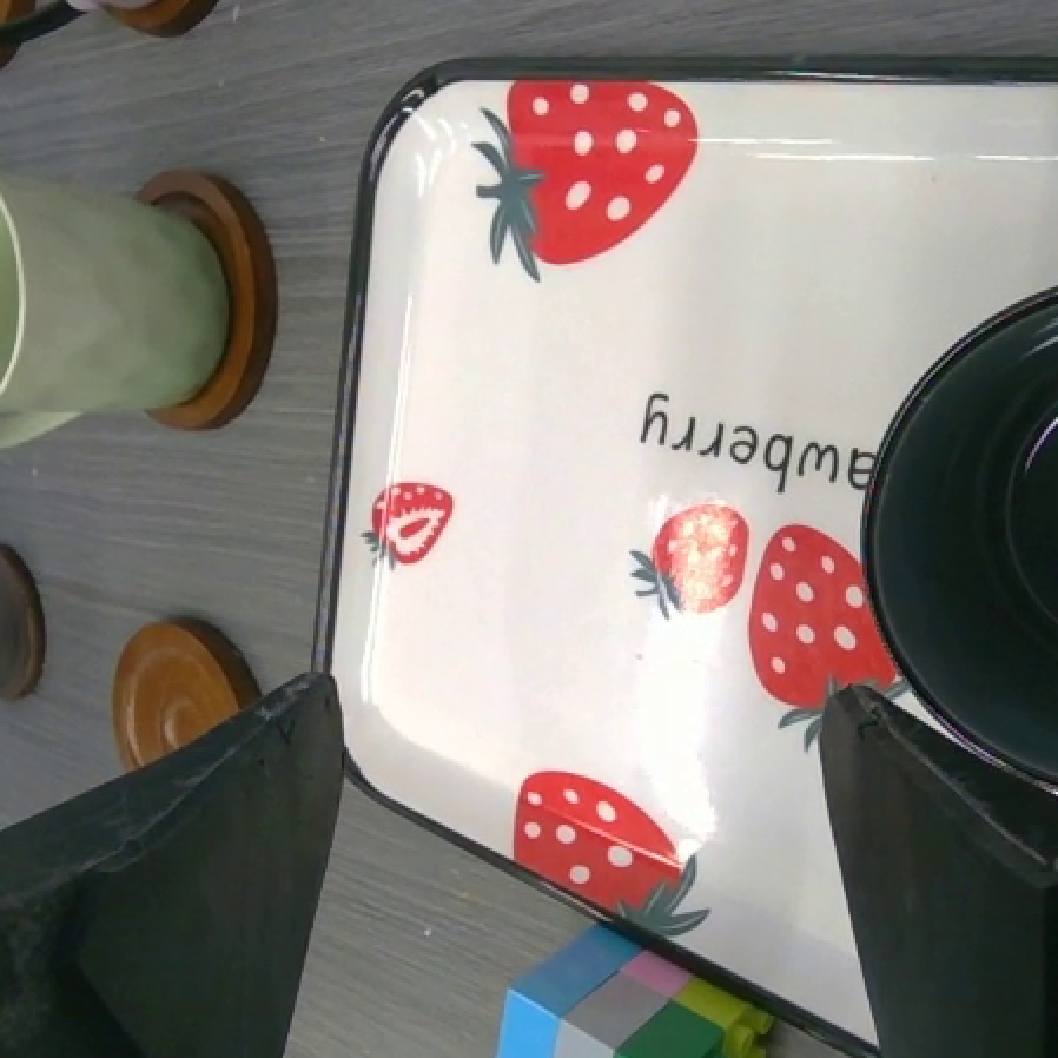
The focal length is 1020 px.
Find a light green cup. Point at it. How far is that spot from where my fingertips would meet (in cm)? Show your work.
Where the fingertips would meet: pixel (579, 701), depth ≈ 14.9 cm
Light green cup: pixel (67, 281), depth ≈ 35.8 cm
Ahead = object depth − fingertip depth = 35.8 − 14.9 = 20.9 cm
Right of the fingertips ≈ -18.6 cm
Down from the fingertips ≈ -12.3 cm
Straight-line distance = √(ahead² + right² + down²) = √(20.9² + (-18.6)² + (-12.3)²) = 30.6 cm
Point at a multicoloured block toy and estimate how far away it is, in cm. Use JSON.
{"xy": [630, 1054], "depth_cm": 28.1}
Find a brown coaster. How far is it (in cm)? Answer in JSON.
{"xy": [184, 684], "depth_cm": 46.9}
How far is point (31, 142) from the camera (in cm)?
50.8
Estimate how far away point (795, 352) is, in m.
0.291
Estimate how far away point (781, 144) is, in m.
0.285
